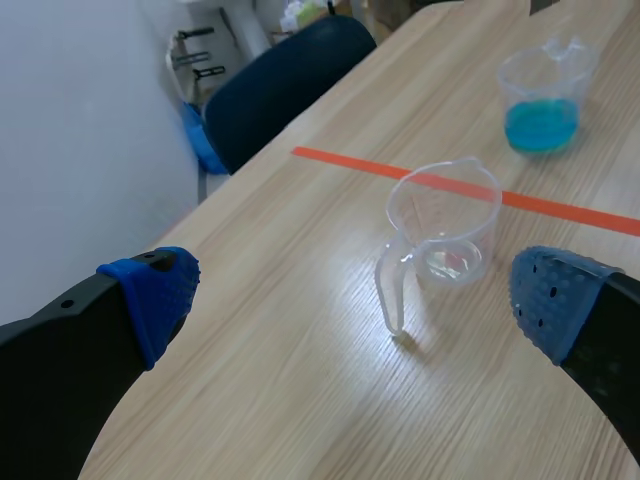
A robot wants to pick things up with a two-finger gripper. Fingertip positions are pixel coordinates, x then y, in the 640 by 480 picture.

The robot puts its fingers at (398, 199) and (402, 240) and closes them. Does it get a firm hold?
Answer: No

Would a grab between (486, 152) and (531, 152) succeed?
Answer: No

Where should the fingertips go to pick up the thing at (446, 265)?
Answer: [[476, 224], [515, 225]]

